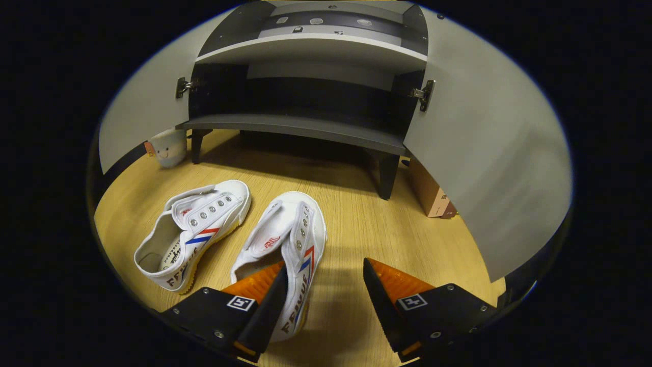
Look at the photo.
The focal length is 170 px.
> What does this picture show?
It shows a gripper reaching toward a pair of white shoes on a wood-look surface, in front of an open cabinet.
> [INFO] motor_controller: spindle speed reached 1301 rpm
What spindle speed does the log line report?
The log line reports a spindle speed of 1301 rpm.
> Along the viewing direction, how far away is the wooden floor at x=356, y=214 in mm? Roughly is fine.
Close to 289 mm.
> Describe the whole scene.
Two white shoes with red and blue stripes sit on a light wood-look surface in front of a small dark cabinet with its pale doors open. Two black and orange gripper fingers with printed square markers reach in from the bottom. The view is rounded by a wide-angle lens, with black around the edges.
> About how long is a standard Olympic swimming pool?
An Olympic swimming pool is 50 metres long.
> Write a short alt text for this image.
Fisheye view of a gripper near two white sneakers and an open cabinet.
> Distance of the shoe cabinet at x=305, y=125 from the lens in mm? Roughly is fine.
248 mm or so.
> Distance from the shoe cabinet at x=305, y=125 to the wooden floor at x=356, y=214 in mm? Roughly is fine.
It's about 196 mm.
> Along the viewing direction, how far away is the spot at x=257, y=200 in mm? Roughly is fine.
Roughly 276 mm.
